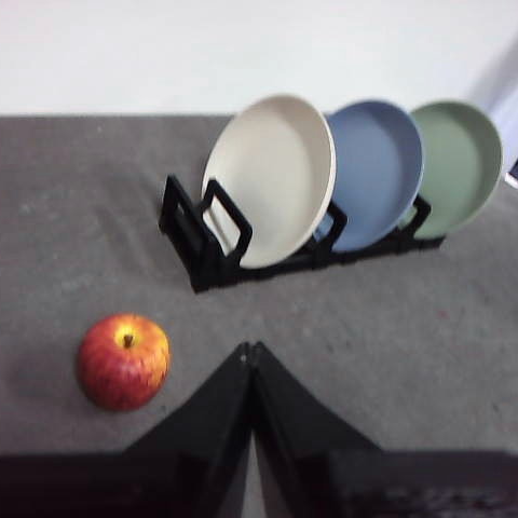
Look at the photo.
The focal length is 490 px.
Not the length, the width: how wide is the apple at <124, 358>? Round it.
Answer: 7 cm
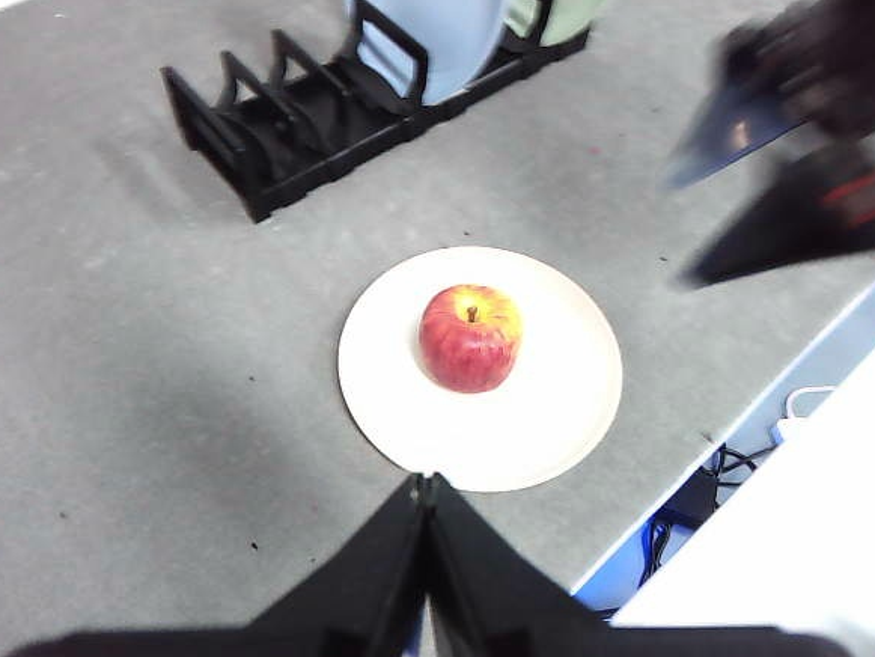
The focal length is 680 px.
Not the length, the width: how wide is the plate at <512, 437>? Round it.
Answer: 21 cm
